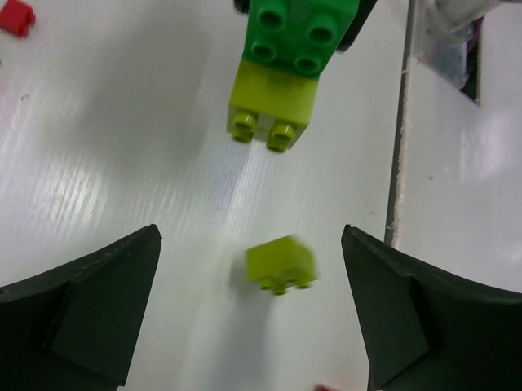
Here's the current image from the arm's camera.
In a re-render with exponential distance fog, which would show weaker contrast, the green end brick at [294, 36] or the green lego at [280, 264]?
(A) the green end brick (B) the green lego
Answer: (B)
Is the claim 'the green lego at [280, 264] is nearer the camera than the green end brick at [294, 36]' true?
(A) yes (B) no
Answer: (B)
